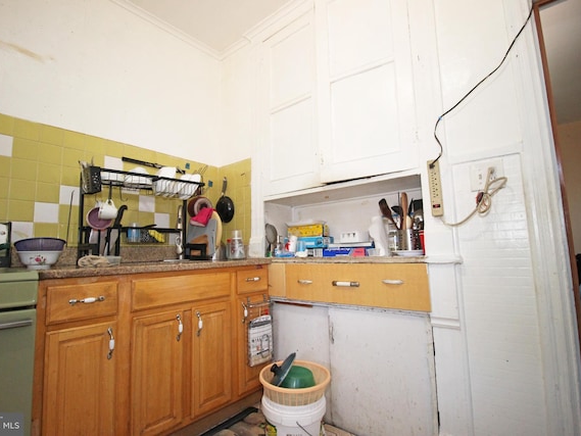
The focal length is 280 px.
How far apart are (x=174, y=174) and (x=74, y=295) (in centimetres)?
111

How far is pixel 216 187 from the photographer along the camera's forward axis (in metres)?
2.55

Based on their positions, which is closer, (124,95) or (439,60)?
(439,60)

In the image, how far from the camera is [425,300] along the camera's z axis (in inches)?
54.6

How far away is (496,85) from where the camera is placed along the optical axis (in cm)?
135

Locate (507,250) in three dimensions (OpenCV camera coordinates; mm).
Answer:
(962, 145, 1271)

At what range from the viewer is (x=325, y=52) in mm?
1933

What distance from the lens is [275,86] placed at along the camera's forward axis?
227cm

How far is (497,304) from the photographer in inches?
49.9

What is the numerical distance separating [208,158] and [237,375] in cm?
177

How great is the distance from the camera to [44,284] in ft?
3.37

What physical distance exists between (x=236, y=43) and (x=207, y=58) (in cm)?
31

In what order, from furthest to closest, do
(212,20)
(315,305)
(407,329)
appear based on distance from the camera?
(212,20), (315,305), (407,329)

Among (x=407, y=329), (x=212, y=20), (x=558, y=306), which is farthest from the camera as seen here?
(x=212, y=20)

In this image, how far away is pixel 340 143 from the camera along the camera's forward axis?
6.03 feet

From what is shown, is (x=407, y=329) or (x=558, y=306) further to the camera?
(x=407, y=329)

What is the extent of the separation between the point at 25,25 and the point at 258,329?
7.59 ft

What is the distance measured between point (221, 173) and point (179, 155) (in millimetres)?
419

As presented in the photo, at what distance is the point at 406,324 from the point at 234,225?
157cm

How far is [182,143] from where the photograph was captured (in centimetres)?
231

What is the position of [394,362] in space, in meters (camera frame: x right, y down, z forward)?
(0.53, 0.74, 1.44)

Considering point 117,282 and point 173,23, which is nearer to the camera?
point 117,282

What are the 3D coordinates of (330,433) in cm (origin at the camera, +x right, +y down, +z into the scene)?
(21, 118, 153)
